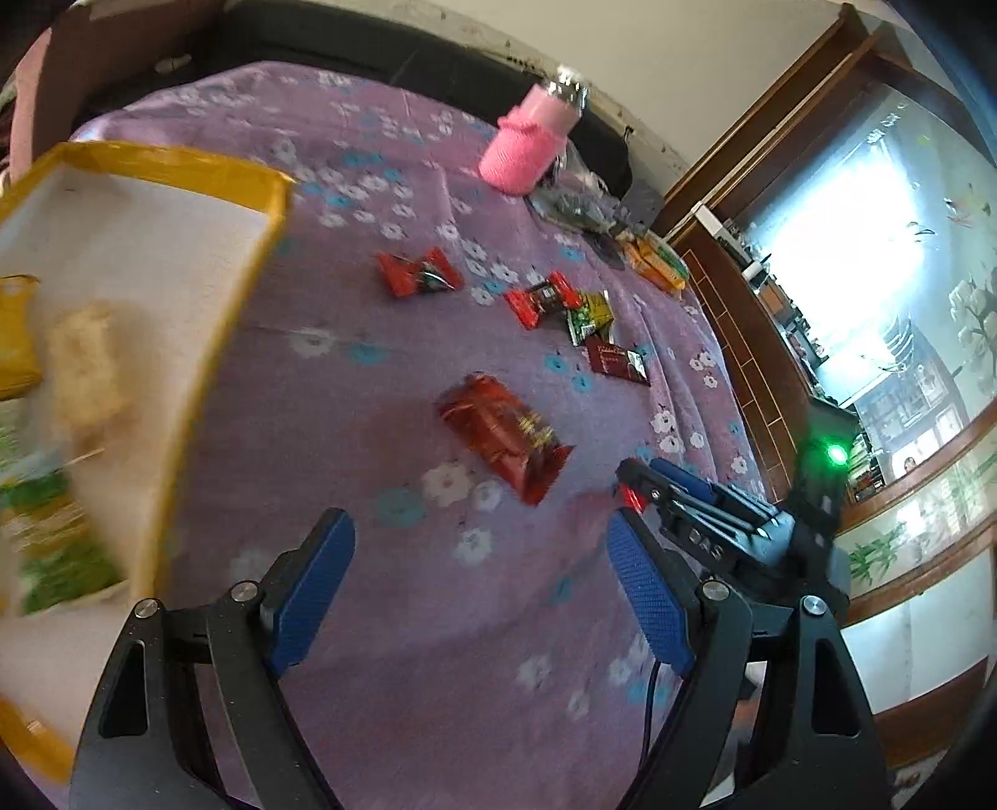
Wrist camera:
**Question:** If the photo were rotated 360 degrees, which side would the wooden cabinet @ <766, 324> end up on, left or right?
**Answer:** right

**Question:** Would a line sliding down from the top of the photo reach the large red packet @ <505, 436> before the green packet @ <589, 314>?
**Answer:** no

